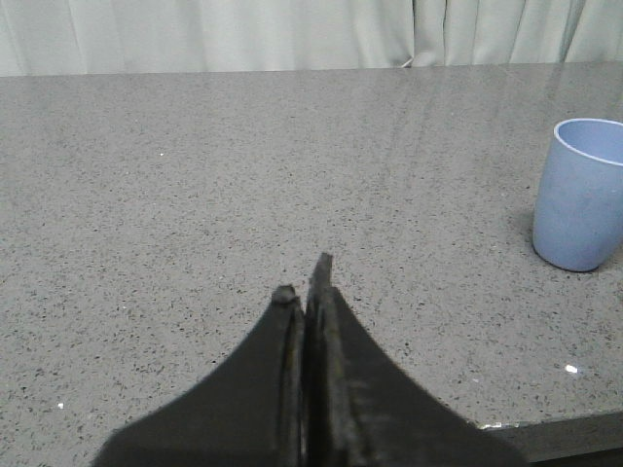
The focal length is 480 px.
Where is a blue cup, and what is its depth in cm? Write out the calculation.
Position in the image: (582, 200)
Opposite edges: (577, 119), (577, 271)
Span in pixels = 271 - 119 = 152 px
Actual span ~ 12.0 cm
Distance = focal length * actual span / span in pixels = 480 * 12.0 / 152 = 37.9 cm
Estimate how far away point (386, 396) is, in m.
0.072
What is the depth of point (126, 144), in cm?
55.8
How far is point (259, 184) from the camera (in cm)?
49.3
